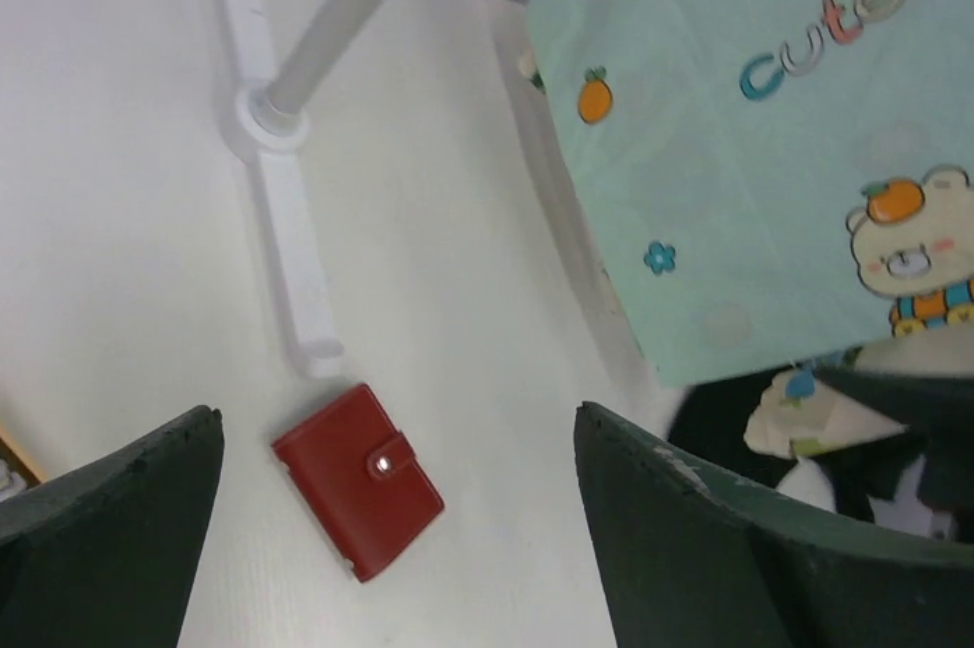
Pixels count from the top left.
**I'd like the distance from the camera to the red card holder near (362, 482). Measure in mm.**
About 385 mm

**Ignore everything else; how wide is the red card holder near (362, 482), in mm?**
About 77 mm

